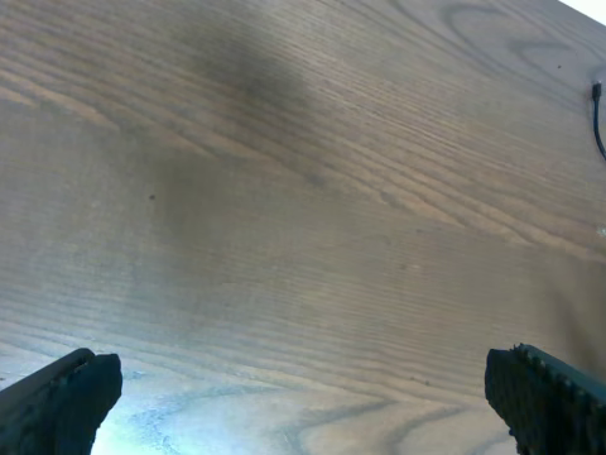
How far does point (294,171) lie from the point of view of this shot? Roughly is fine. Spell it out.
Thirty-seven centimetres.
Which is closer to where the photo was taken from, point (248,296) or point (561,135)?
Point (248,296).
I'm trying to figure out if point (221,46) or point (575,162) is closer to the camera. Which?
Point (221,46).
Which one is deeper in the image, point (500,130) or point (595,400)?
Point (500,130).
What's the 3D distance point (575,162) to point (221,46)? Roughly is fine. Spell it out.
Forty-four centimetres.
